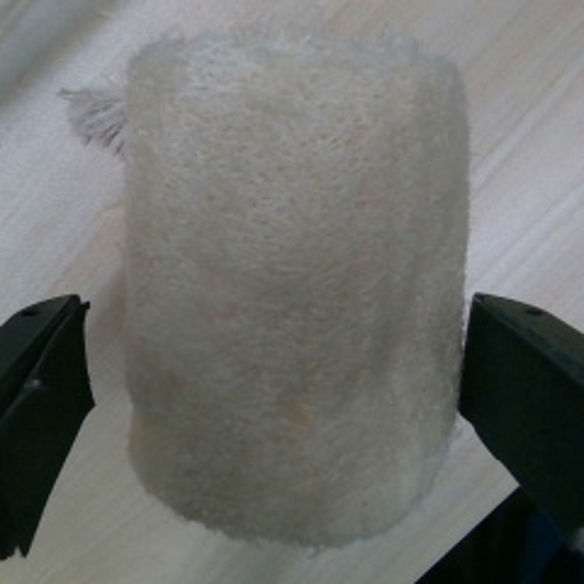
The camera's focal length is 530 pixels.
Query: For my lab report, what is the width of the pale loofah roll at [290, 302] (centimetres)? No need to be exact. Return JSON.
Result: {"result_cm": 5}
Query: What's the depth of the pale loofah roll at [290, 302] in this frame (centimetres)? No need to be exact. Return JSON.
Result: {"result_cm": 7}
